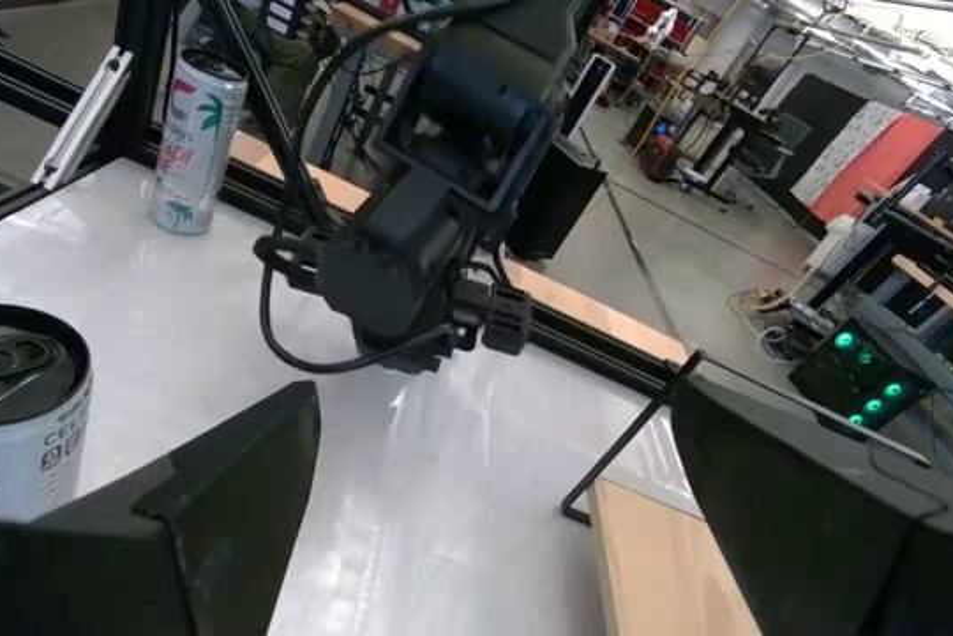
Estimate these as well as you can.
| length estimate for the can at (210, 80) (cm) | 16.0 |
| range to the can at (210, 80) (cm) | 45.5 |
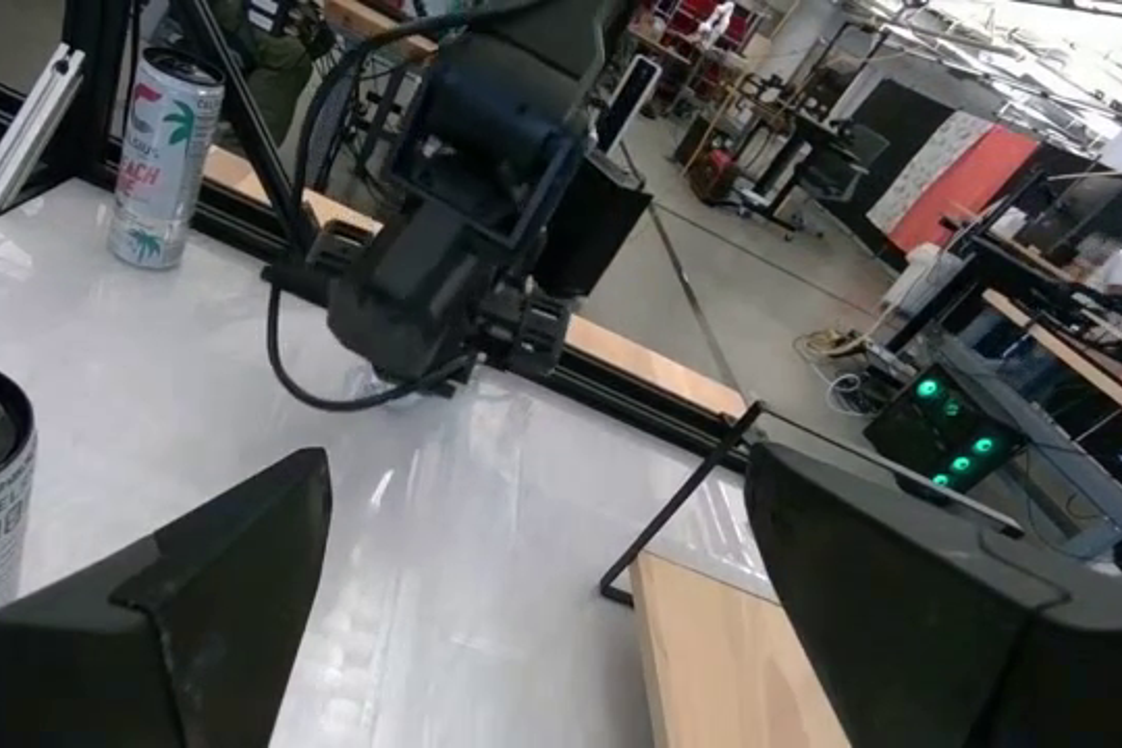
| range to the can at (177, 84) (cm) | 44.8 |
